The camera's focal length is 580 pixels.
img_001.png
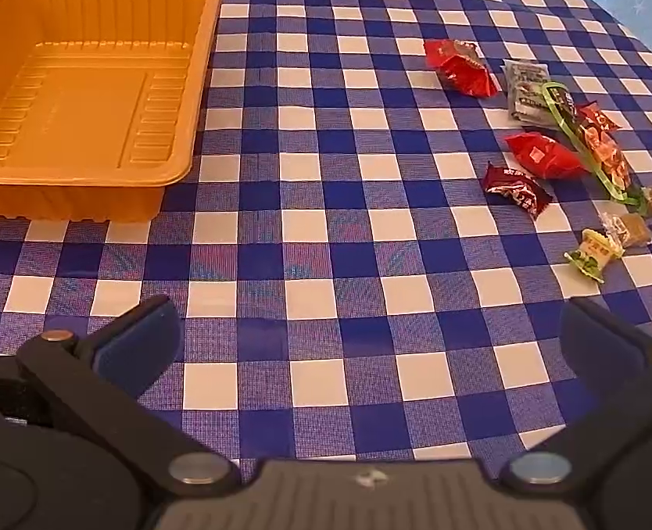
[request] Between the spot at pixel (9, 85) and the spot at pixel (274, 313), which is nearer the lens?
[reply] The spot at pixel (274, 313).
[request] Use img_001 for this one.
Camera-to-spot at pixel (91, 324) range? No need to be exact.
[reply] 31 cm.
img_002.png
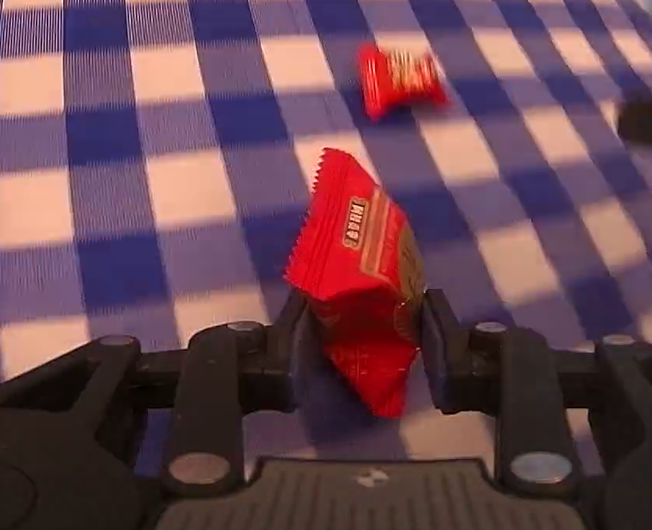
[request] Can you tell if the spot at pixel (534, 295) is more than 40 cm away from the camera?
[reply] No.
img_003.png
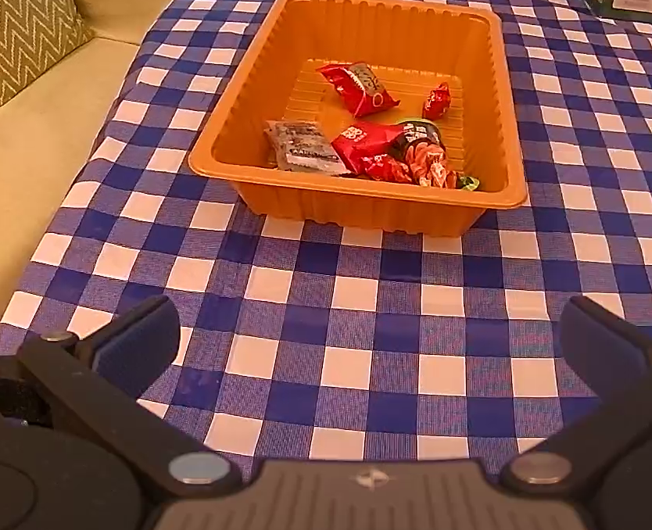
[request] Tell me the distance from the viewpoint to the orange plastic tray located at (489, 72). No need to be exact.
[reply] 45 cm.
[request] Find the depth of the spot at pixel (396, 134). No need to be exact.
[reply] 44 cm.
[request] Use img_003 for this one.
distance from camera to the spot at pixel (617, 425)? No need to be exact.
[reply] 7 cm.
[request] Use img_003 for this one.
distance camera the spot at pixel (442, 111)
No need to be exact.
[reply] 49 cm.
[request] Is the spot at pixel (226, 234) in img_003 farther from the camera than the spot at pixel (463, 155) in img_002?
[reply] Yes.
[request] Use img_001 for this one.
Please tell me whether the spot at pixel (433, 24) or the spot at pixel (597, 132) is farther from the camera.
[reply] The spot at pixel (433, 24).
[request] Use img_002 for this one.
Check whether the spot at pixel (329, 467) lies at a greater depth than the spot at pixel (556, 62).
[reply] No.
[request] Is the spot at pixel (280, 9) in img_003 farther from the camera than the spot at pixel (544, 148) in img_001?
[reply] Yes.
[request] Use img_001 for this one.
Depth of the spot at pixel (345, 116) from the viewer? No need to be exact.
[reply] 44 cm.
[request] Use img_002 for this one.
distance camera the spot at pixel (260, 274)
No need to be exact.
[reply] 19 cm.
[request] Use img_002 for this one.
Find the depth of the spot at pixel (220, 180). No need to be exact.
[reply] 20 cm.
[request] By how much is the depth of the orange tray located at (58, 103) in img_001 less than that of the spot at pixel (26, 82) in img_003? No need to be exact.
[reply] 68 cm.
